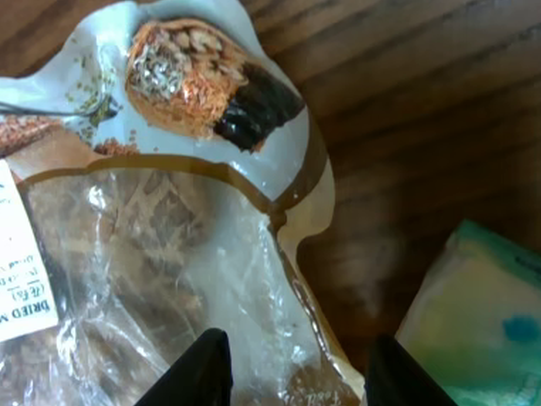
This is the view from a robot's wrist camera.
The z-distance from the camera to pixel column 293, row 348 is 5 inches.
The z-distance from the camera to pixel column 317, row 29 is 4 inches.
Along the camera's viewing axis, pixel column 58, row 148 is 4 inches out.
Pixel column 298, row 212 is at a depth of 5 inches.
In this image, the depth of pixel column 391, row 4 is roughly 4 inches.
